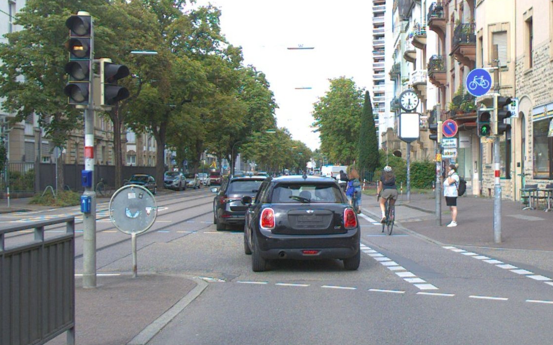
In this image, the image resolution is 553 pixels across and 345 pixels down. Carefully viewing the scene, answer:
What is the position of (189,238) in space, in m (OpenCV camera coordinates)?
(-1.99, 1.45, 18.54)

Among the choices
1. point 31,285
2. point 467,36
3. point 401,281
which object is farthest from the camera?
point 467,36

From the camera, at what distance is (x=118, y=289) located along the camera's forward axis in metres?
10.3

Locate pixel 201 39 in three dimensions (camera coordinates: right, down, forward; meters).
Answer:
(-6.04, -10.37, 65.66)

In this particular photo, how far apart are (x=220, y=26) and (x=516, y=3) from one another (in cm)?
3826

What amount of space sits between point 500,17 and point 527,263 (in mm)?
22735

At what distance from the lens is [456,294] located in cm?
982

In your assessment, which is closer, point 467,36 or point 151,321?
point 151,321

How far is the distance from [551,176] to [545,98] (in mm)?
2920

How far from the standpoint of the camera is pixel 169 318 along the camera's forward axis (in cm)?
833

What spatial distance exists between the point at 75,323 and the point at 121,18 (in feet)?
128

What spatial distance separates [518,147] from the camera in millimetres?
32921

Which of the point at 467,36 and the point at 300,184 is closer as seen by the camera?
the point at 300,184

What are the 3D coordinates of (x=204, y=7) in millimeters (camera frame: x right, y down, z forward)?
(-6036, -13426, 68417)

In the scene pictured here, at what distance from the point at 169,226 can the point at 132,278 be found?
11.8 meters

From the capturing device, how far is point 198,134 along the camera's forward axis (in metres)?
77.2

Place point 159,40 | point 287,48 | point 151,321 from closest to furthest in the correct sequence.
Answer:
point 151,321
point 287,48
point 159,40

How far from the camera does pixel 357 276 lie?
11678 mm

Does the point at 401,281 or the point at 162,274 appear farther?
the point at 162,274

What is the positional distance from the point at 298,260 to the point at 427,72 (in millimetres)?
51574

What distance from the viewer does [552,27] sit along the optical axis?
27.7 m

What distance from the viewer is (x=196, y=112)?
248 ft

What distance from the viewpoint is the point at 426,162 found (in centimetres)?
5647
